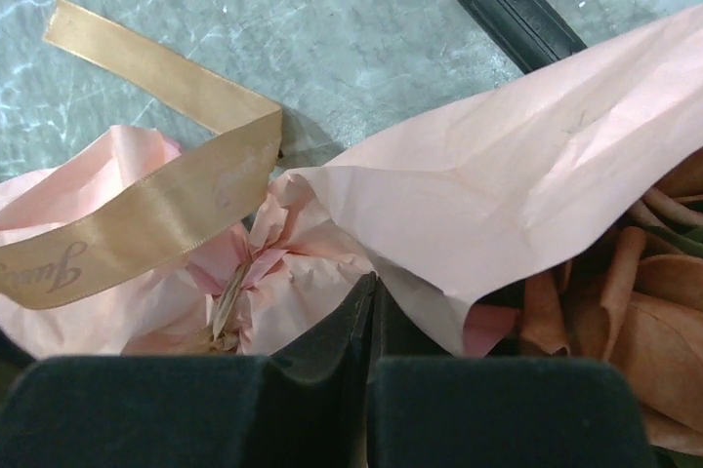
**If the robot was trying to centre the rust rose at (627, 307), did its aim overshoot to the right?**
No.

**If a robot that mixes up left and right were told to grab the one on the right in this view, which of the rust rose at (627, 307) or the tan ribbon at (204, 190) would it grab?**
The tan ribbon.

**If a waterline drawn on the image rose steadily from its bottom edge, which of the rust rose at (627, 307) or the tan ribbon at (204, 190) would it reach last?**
The tan ribbon.

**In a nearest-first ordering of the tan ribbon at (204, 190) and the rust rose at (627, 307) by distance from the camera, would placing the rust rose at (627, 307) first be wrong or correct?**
Correct.

